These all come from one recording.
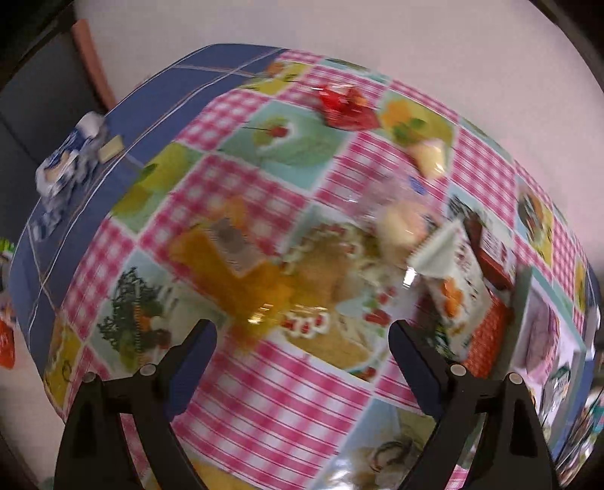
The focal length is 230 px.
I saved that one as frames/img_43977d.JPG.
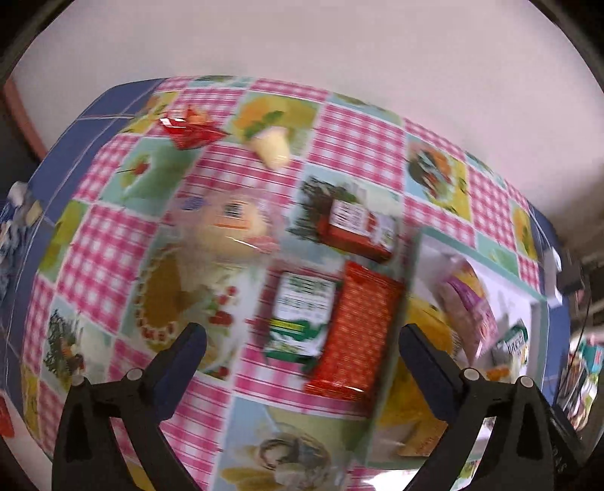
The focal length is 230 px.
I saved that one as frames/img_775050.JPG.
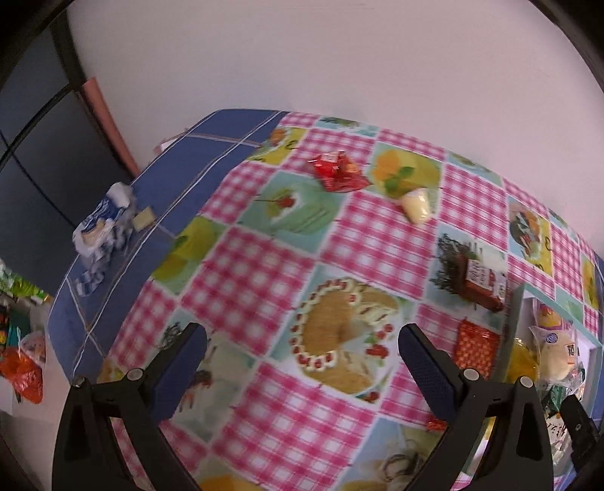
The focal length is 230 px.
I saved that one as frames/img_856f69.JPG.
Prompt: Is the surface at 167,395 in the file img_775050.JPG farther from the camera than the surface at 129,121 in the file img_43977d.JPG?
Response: No.

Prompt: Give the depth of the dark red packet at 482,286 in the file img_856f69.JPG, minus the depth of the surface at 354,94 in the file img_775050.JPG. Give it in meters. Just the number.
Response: -0.101

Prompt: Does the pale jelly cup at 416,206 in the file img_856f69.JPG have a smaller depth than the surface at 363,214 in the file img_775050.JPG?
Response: No.

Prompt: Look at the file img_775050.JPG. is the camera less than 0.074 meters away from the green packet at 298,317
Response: No.

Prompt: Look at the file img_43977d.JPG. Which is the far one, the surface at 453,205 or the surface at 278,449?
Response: surface at 453,205

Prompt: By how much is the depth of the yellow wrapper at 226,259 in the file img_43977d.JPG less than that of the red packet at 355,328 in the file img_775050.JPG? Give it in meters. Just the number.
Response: 0.045

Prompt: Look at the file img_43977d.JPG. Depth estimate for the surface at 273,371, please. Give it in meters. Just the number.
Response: 0.158

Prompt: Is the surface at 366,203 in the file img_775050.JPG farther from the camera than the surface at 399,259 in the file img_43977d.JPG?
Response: Yes.

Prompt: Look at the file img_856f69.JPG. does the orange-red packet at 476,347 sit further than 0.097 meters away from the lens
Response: Yes.

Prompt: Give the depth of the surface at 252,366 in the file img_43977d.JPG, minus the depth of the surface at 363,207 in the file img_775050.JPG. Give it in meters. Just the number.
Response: -0.081

